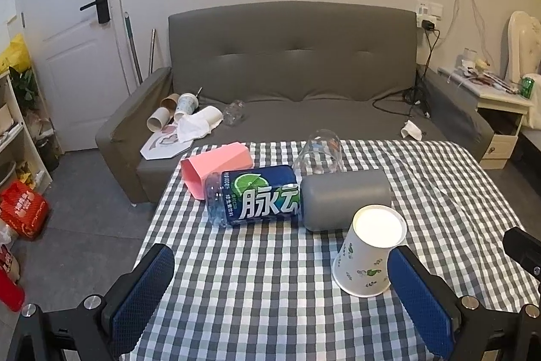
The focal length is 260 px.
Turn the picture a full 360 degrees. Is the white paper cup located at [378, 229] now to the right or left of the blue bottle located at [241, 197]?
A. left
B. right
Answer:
B
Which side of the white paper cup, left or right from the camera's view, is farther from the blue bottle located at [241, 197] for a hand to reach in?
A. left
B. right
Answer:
B
